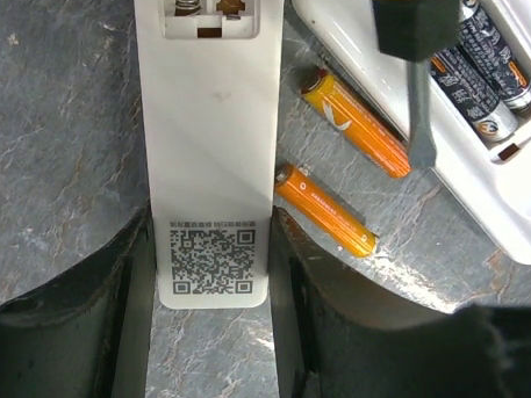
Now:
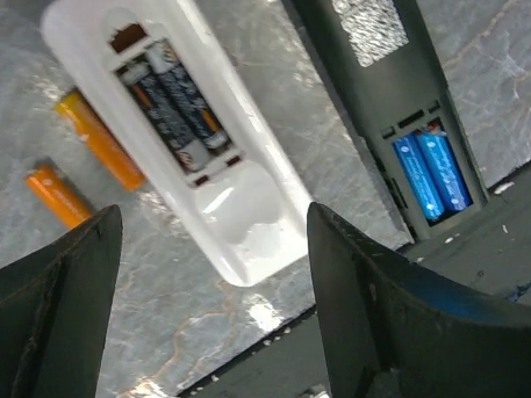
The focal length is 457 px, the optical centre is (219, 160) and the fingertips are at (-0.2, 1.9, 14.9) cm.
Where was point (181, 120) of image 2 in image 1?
[483, 80]
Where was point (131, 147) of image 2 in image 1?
[413, 127]
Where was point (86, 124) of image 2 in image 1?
[347, 109]
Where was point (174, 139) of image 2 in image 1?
[475, 107]
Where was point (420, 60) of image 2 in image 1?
out of view
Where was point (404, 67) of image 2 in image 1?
out of view
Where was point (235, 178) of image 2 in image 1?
out of view
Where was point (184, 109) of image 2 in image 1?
[486, 66]
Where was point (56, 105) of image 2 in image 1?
[309, 94]
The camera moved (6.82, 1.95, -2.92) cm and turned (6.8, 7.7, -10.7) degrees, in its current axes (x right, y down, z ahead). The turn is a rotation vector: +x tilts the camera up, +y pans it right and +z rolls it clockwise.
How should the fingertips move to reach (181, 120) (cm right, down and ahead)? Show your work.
Match in image 1: (483, 80)
Lens distortion: small
Corrected for the turn = (483, 80) rotated by (-6.8, -7.7, 10.7) degrees = (410, 179)
Disparity in x = 410 - 181 = 229 px
Pixels from centre = 410 - 219 = 191 px
Depth = (focal length * move right - pixels from centre * move ahead) / disparity = (457 * 6.82 - 191 * (-2.92)) / 229 = (3116.74 - (-557.72)) / 229 = 3674.46 / 229 = 16.0 cm
Right of the camera = (x - centre x) * depth / focal length = (181 - 219) * 16.0 / 457 = -1.3 cm
Down from the camera = (y - centre y) * depth / focal length = (120 - 160) * 16.0 / 457 = -1.4 cm
Offset = (right, down, depth) - fingertips = (-1.3, -1.4, 16.0) - (-0.2, 1.9, 14.9) = (-1.1, -3.3, 1.1) cm
Is that point where the fingertips would close? no
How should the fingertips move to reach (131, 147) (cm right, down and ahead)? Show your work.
Match in image 1: (413, 127)
Lens distortion: small
Corrected for the turn = (413, 127) rotated by (-6.8, -7.7, 10.7) degrees = (342, 211)
Disparity in x = 342 - 131 = 211 px
Pixels from centre = 342 - 219 = 123 px
Depth = (focal length * move right - pixels from centre * move ahead) / disparity = (457 * 6.82 - 123 * (-2.92)) / 211 = (3116.74 - (-359.16)) / 211 = 3475.9 / 211 = 16.5 cm
Right of the camera = (x - centre x) * depth / focal length = (131 - 219) * 16.5 / 457 = -3.2 cm
Down from the camera = (y - centre y) * depth / focal length = (147 - 160) * 16.5 / 457 = -0.5 cm
Offset = (right, down, depth) - fingertips = (-3.2, -0.5, 16.5) - (-0.2, 1.9, 14.9) = (-3.0, -2.4, 1.6) cm
Is that point where the fingertips would close? no
